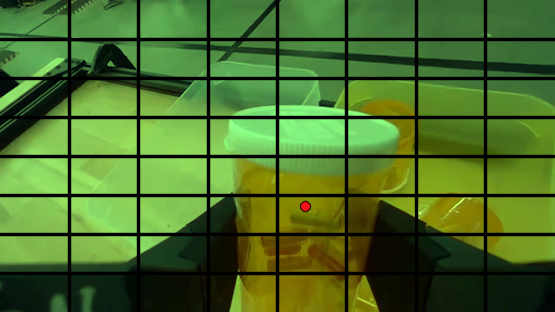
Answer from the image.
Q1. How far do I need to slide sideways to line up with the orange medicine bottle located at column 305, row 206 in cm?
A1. left: 0.4 cm

